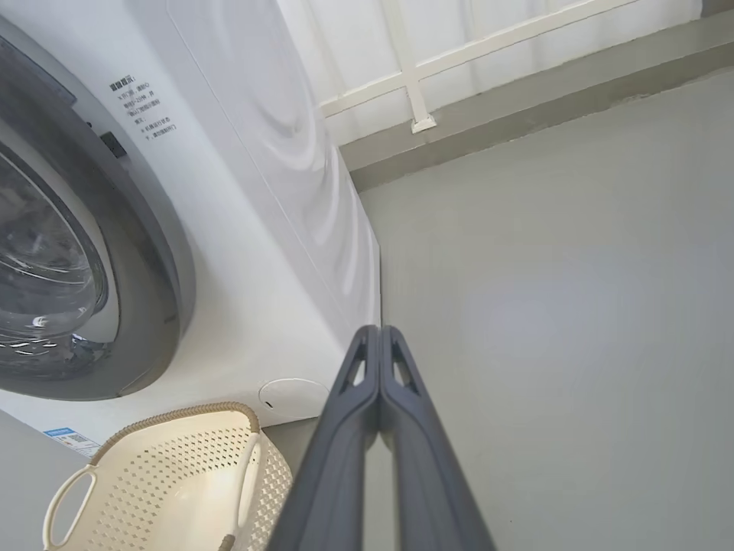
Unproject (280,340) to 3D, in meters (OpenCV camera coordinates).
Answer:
(-0.098, 0.075, 0.427)

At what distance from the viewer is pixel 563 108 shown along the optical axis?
0.877 m

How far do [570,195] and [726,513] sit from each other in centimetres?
53.8

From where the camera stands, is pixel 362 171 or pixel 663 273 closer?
pixel 663 273

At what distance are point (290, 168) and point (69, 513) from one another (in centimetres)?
52.2

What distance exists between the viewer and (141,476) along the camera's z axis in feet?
1.747

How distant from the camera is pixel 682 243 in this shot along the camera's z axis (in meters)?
0.522

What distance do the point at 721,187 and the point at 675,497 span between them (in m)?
0.505

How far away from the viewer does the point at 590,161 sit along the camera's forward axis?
0.749 m

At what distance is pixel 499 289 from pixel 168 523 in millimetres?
610

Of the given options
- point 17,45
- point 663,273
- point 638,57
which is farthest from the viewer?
point 638,57

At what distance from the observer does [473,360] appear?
51.9cm

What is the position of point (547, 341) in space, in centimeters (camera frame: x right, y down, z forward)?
(24.3, 8.9, 49.6)

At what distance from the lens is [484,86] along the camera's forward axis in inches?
40.70

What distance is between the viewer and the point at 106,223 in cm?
28.5

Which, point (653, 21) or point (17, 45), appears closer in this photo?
point (17, 45)

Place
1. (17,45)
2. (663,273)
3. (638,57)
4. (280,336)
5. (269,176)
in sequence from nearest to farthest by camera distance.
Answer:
(17,45), (269,176), (280,336), (663,273), (638,57)

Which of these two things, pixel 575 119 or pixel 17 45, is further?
pixel 575 119

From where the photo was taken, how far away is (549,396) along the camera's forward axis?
1.448 ft

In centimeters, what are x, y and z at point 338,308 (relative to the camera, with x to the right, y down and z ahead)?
(-3.4, 4.0, 45.2)

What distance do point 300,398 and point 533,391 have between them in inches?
11.73

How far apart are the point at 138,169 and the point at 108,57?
0.081 m

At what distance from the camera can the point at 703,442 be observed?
13.70 inches
